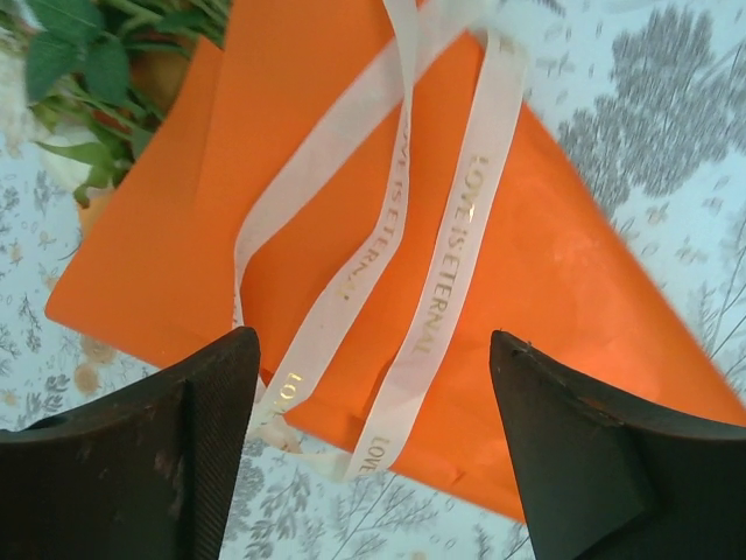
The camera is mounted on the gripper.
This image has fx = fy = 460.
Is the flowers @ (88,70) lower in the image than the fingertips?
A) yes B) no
B
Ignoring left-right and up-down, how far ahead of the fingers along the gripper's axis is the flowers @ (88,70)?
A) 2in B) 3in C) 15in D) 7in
D
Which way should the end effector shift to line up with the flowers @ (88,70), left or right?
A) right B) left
B
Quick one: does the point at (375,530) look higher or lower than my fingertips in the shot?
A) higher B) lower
B
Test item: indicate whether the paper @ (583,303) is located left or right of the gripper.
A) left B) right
B
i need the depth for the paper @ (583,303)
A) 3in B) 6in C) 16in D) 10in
D
